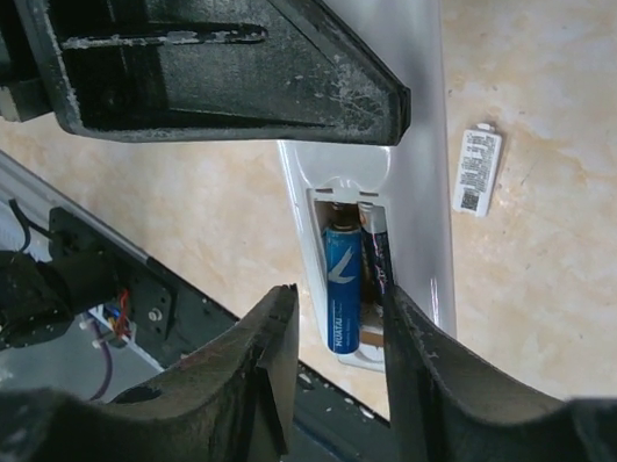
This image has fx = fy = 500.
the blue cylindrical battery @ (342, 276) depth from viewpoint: 14.9 centimeters
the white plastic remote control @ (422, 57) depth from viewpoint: 11.1 centimeters
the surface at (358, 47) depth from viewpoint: 10.6 centimeters
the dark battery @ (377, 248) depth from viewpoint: 14.1 centimeters
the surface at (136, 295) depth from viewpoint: 55.0 centimeters
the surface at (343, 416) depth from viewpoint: 44.0 centimeters
